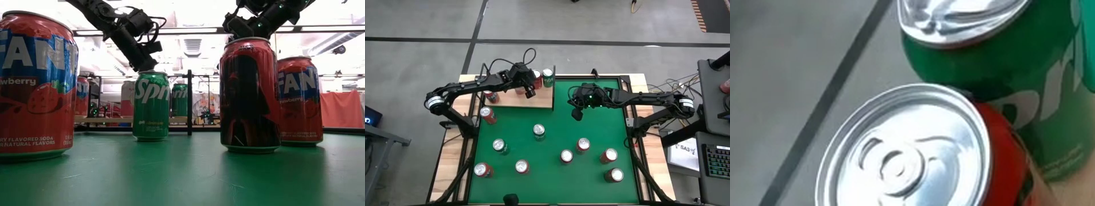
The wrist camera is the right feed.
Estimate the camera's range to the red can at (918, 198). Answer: Somewhere near 4.3 in.
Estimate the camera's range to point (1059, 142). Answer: Somewhere near 7.1 in.
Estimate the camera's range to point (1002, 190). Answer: Somewhere near 4.4 in.
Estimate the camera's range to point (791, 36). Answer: Somewhere near 75.6 in.
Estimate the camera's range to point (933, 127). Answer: Somewhere near 4.7 in.
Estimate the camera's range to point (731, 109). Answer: Somewhere near 73.6 in.
